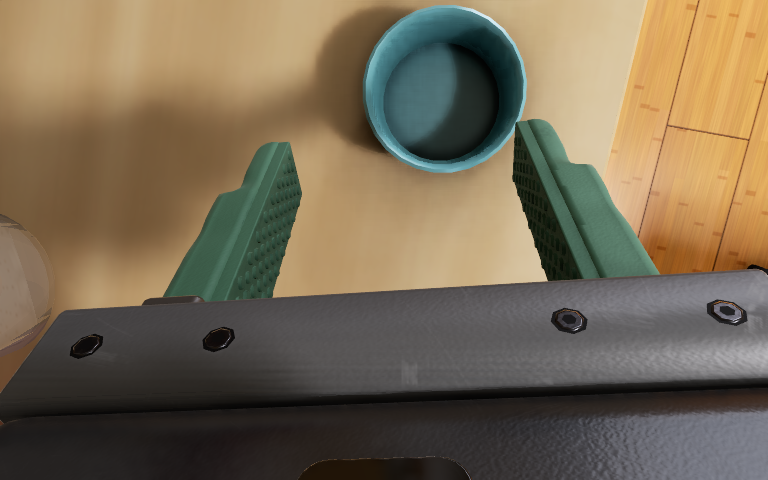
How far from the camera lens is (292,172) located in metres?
0.159

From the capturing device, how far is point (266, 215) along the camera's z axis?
0.422ft

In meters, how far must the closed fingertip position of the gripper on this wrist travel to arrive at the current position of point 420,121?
0.105

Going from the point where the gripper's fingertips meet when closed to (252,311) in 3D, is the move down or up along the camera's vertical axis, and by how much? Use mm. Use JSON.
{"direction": "down", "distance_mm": 37}

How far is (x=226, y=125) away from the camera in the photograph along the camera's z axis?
0.887 ft

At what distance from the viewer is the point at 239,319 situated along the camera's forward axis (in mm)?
78

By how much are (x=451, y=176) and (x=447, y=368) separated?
20.6cm

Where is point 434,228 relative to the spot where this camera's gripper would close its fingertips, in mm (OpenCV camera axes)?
(21, 20, 107)

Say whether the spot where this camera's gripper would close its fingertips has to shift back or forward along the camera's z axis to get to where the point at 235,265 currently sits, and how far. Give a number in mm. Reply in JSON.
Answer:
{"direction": "back", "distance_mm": 51}

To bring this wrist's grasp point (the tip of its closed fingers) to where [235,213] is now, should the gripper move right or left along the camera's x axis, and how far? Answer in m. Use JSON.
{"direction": "left", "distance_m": 0.043}

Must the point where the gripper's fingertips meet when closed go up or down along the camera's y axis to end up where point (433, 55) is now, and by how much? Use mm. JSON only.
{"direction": "up", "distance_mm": 67}

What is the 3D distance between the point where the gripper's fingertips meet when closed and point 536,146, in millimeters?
43

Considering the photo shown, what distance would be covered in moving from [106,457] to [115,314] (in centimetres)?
2.8

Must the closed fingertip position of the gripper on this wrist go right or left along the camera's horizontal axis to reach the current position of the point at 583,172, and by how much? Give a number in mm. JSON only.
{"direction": "right", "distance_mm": 43}

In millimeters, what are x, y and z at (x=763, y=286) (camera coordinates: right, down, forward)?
(54, 7, 71)

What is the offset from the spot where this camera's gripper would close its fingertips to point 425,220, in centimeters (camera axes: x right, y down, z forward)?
(1.6, 1.5, 10.7)

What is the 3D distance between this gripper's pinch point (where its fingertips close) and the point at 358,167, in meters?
0.108

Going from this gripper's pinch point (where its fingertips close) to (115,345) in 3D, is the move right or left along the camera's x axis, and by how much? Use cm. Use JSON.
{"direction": "left", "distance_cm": 4.6}

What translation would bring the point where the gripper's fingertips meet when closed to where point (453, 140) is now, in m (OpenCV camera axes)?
(0.029, -0.025, 0.098)

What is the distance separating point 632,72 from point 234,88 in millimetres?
920
